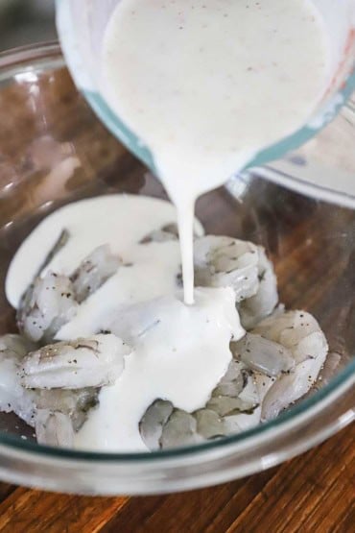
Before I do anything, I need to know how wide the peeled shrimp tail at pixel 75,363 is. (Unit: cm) approximately 2 cm
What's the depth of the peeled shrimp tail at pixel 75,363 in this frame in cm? approximately 50 cm
